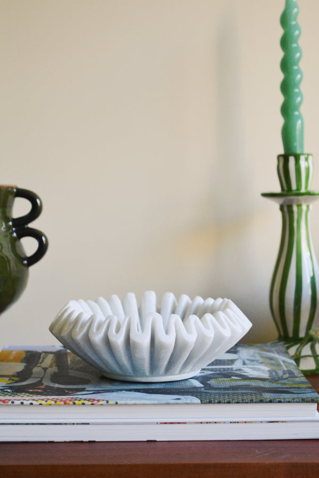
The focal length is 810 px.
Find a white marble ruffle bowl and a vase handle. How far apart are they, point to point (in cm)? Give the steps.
White marble ruffle bowl: at (149, 335), depth ≈ 75.2 cm
Vase handle: at (30, 231), depth ≈ 92.7 cm
Difference across the image ≈ 17.1 cm
Depth difference = 92.7 - 75.2 = 17.5 cm
Straight-line distance = √(difference across the image² + depth difference²) = √(17.1² + 17.5²) = 24.5 cm
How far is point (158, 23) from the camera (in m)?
1.103
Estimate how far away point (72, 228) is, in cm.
111.2
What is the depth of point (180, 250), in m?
1.118
